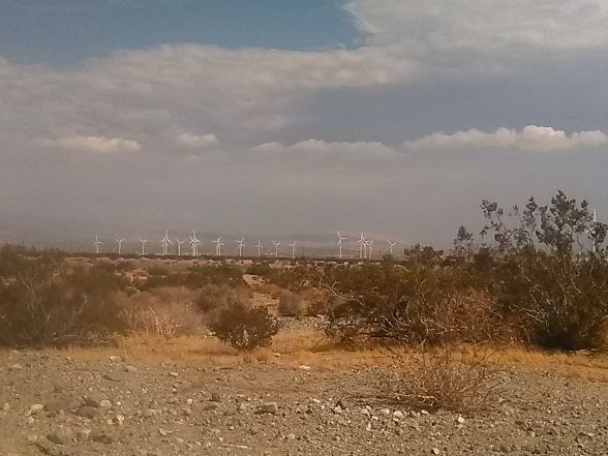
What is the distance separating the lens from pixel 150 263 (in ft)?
227

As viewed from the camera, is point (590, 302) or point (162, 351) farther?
point (590, 302)

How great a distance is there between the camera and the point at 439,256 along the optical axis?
2332 cm

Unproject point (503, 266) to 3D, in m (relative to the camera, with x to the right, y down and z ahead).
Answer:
(6.48, 1.25, 23.93)

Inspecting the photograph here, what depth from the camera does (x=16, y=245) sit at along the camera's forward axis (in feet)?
62.1

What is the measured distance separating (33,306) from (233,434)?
31.1 feet

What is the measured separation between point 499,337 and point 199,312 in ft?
43.4

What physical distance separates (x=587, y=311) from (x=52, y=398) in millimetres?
15708

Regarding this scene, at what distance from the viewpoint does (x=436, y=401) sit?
32.9ft

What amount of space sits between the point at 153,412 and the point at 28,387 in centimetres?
195

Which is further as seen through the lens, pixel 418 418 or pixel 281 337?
pixel 281 337

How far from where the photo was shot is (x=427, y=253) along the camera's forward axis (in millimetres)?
22775

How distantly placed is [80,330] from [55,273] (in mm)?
1936

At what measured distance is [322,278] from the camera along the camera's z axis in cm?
2277

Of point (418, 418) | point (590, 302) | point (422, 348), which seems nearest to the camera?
point (418, 418)

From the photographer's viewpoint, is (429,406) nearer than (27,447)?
No

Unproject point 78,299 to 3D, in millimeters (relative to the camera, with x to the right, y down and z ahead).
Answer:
(-5295, 1679, 17405)

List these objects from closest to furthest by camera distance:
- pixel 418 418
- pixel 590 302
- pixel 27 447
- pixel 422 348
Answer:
pixel 27 447
pixel 418 418
pixel 422 348
pixel 590 302

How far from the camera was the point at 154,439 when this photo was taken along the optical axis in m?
8.12

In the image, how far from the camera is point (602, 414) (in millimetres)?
10529

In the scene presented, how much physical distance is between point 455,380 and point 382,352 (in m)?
7.97

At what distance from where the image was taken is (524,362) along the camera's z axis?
16.8 m

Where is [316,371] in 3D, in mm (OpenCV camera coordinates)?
(245, 2717, 13884)
